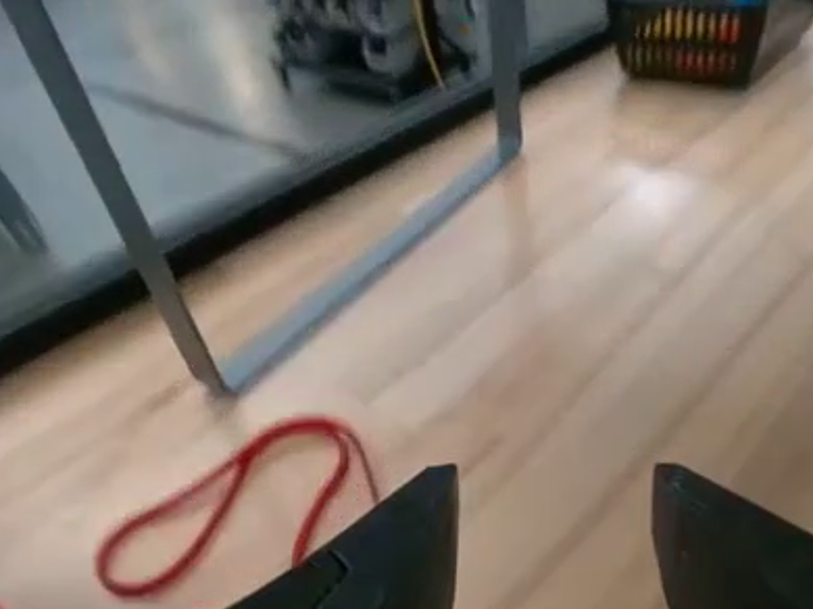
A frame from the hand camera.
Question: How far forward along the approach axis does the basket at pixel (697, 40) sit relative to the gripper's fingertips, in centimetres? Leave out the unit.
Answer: 37.2

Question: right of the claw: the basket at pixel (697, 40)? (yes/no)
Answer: Yes

